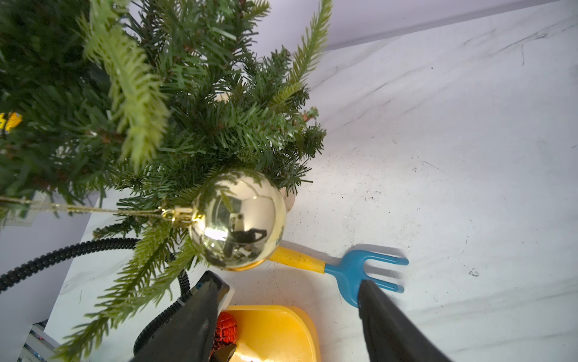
Measured at the fingertips, my distance to the glossy yellow plastic tray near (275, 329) is 11 inches.
The side-to-side move that centers the gripper on the shiny gold ornament near (237, 223) is 1 inch to the left.
To be level with the shiny gold ornament near (237, 223), the gripper must still advance 1 inch.
Pointing the TCP at the shiny gold ornament near (237, 223) means moving it in the image up.
